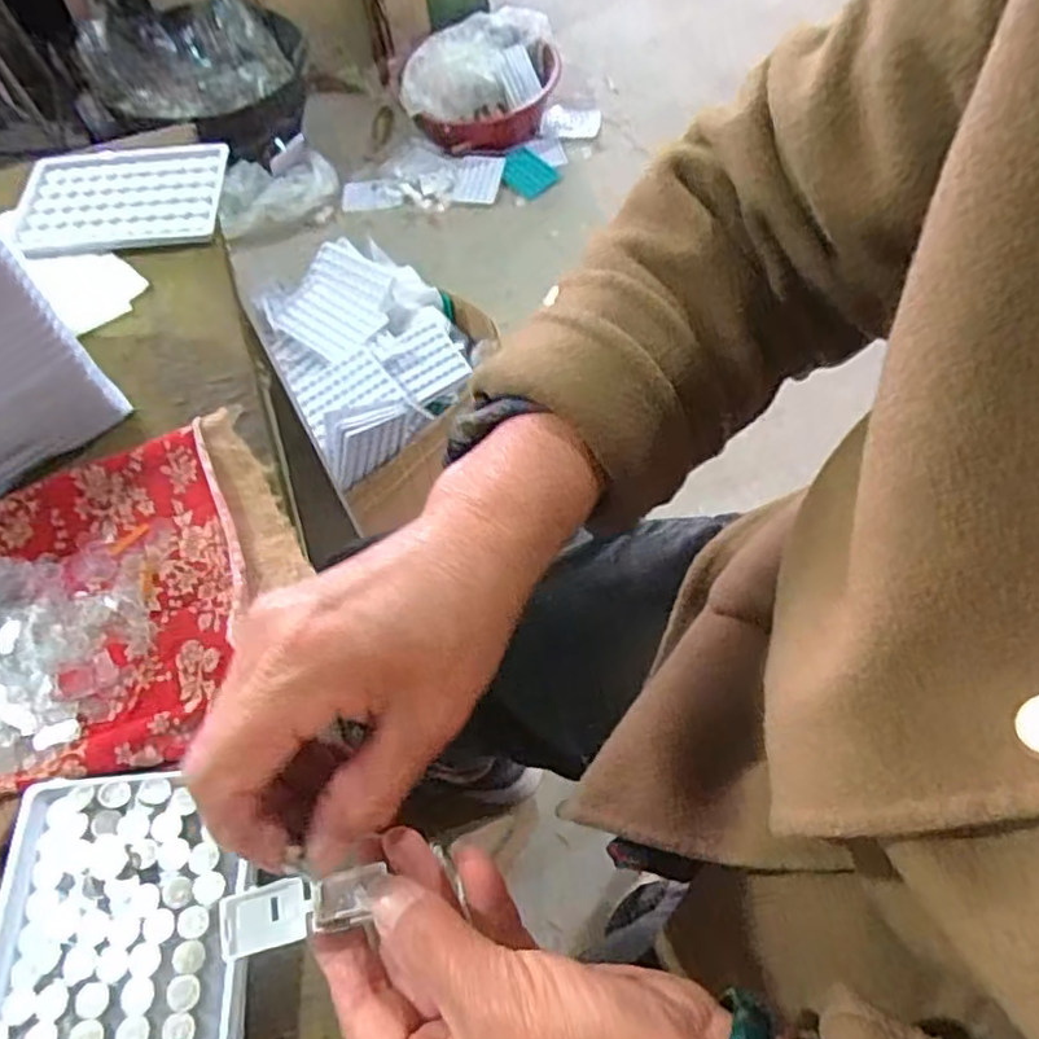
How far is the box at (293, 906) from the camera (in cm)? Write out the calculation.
Edges: (219, 927), (387, 879)
True span ~ 5.8 cm
Apparent span = sqrt((387 - 219)**2 + (927 - 879)**2) = 175 px
Focal length ~ 750 px
Distance = focal length * true span / apparent span = 750 * 5.8 / 175 = 24.9 cm
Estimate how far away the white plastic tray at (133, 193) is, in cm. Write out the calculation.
Edges: (15, 209), (222, 194)
True span ~ 13.2 cm
Apparent span = sqrt((222 - 15)**2 + (209 - 194)**2) = 208 px
Distance = focal length * true span / apparent span = 750 * 13.2 / 208 = 47.6 cm
